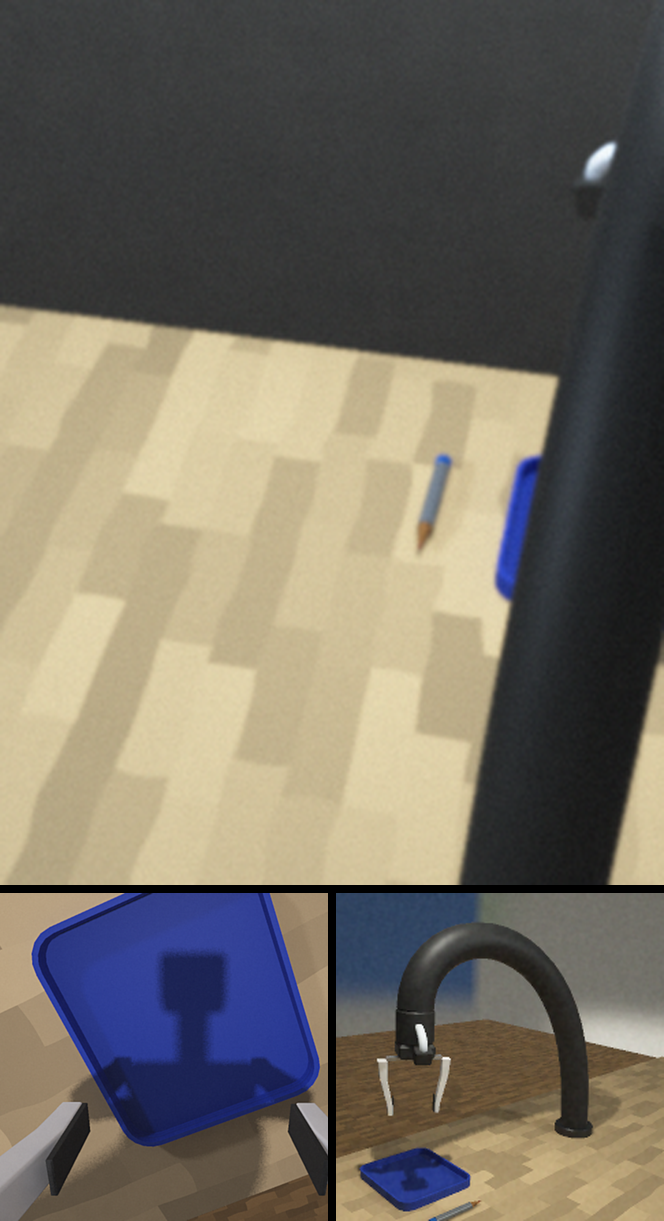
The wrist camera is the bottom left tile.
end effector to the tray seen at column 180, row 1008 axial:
12.7 cm
